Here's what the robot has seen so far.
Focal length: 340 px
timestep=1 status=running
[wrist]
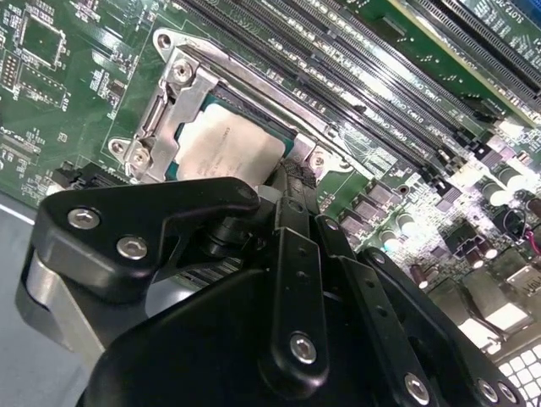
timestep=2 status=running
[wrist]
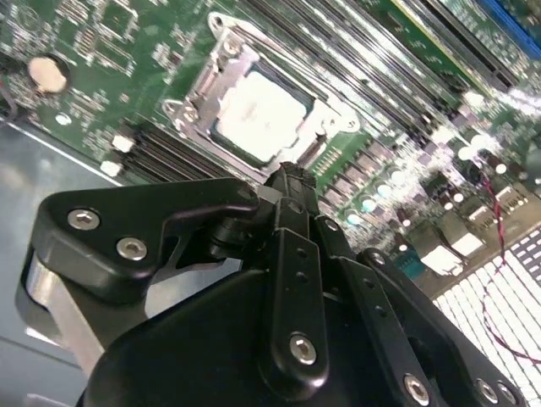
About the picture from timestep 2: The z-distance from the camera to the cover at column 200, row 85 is 7.4 inches.
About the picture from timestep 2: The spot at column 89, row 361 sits 2.5 inches from the camera.
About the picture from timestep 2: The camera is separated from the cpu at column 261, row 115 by 7.6 inches.
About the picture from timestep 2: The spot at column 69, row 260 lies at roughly 2.6 inches from the camera.
